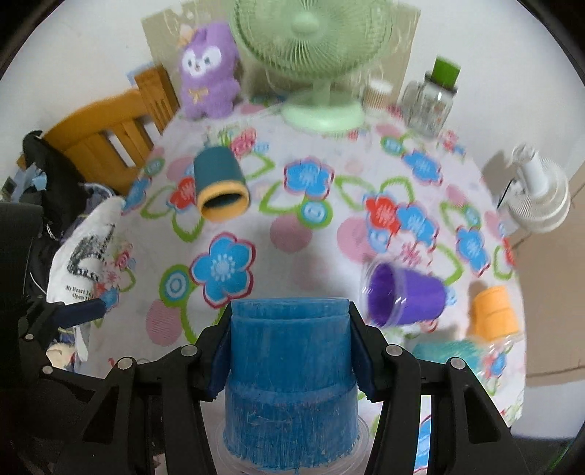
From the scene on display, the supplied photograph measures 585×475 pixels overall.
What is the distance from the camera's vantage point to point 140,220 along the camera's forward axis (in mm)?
301

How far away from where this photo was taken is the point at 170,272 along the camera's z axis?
0.266 m

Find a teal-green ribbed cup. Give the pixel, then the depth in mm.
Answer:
(446, 352), 166 mm

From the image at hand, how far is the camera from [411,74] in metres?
0.354

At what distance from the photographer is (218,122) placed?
401 millimetres

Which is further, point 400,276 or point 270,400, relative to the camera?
point 400,276

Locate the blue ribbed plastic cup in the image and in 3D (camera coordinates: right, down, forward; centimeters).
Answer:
[290, 376], at (0.0, 4.8, 7.6)

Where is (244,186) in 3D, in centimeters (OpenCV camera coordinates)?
(-5.8, -7.8, 26.8)

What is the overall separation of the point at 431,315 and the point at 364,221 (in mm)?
152

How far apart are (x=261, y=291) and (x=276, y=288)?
0.018m

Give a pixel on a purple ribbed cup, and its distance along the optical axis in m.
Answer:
[406, 296], 0.177 m

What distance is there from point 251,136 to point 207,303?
299mm

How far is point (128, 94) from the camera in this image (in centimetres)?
34.7

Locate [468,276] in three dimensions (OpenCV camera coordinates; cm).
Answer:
(26.1, 3.9, 25.3)

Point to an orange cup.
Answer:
[493, 312]

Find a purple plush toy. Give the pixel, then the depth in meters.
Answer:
(206, 82), 0.327 meters

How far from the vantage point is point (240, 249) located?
0.278m

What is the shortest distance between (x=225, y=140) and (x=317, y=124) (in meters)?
0.174

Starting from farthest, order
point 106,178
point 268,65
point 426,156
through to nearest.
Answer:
point 106,178
point 426,156
point 268,65

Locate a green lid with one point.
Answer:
[446, 72]

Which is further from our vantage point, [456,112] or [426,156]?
[456,112]

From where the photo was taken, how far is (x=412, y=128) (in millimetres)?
381

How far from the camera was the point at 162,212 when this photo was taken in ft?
1.003
